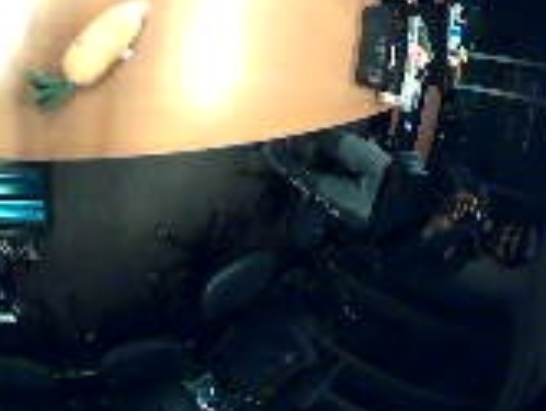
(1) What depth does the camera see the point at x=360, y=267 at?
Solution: 206.8 cm
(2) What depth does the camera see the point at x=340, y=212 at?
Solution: 128.9 cm
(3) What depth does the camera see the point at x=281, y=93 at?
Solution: 59.7 cm
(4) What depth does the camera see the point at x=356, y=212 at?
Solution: 120.8 cm
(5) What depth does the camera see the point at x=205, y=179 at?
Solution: 170.3 cm
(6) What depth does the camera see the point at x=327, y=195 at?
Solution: 134.3 cm
